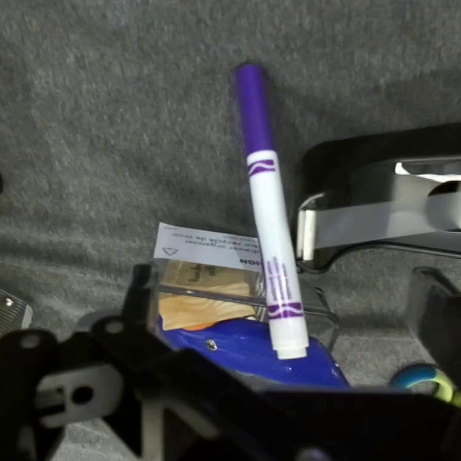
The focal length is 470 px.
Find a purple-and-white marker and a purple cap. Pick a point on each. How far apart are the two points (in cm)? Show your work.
Purple-and-white marker: at (284, 301), depth ~ 22.3 cm
Purple cap: at (250, 71), depth ~ 24.0 cm
Offset in the image plane ~ 11.6 cm
Depth offset = 24.0 - 22.3 = 1.7 cm
Straight-line distance = sqrt(offset in the image plane**2 + depth offset**2) = sqrt(11.6**2 + 1.7**2) = 11.7 cm
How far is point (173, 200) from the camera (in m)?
0.291
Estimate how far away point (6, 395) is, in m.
0.090
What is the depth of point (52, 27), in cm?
24.4
